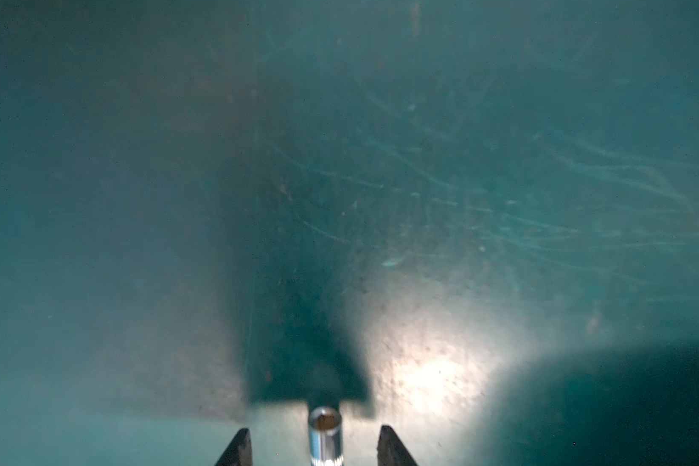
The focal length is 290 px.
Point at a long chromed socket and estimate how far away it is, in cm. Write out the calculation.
Location: (325, 453)
Opposite edges: (309, 452), (342, 451)
Apparent span = √((342 − 309)² + (452 − 451)²) = 33 px
Actual span ≈ 1.1 cm
Distance from the camera = focal length × actual span / apparent span = 290 × 1.1 / 33 = 9.7 cm
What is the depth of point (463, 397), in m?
0.100
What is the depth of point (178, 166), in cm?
8.0
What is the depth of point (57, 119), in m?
0.077
